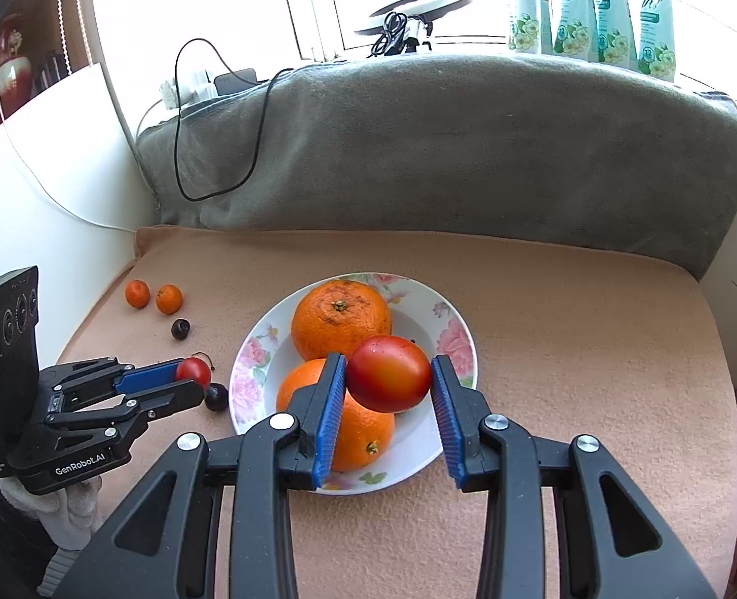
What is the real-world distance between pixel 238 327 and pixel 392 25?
380 mm

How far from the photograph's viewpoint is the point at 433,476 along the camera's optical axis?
0.17 meters

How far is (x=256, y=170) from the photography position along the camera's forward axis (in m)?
0.32

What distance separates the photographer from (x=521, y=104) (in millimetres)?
182

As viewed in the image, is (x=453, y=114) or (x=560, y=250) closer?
(x=453, y=114)

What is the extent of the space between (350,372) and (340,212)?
9.06 inches

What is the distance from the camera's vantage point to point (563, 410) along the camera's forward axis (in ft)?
0.57

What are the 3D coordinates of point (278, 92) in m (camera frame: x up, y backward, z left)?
(0.205, -0.253, 0.094)

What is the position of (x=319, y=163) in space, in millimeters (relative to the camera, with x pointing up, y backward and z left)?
(128, -274, 48)

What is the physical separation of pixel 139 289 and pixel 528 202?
49.7 centimetres

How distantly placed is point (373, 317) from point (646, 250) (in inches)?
11.18

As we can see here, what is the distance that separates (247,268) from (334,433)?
1.041ft

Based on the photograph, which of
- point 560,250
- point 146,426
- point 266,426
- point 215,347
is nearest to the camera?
point 266,426

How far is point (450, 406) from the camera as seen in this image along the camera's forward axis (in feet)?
0.29

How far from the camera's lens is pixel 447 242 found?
0.30m

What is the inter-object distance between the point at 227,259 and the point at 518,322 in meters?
0.36

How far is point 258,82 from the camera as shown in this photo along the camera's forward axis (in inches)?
12.72

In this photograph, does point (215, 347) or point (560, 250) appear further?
point (215, 347)

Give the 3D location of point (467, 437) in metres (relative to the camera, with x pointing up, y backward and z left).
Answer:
(-0.036, -0.073, -0.025)

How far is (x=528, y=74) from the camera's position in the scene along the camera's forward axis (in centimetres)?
16.4

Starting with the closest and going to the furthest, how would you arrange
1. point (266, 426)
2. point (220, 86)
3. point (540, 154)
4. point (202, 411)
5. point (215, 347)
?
1. point (266, 426)
2. point (540, 154)
3. point (202, 411)
4. point (215, 347)
5. point (220, 86)

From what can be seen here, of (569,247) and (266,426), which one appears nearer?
(266,426)

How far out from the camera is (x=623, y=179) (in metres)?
0.18
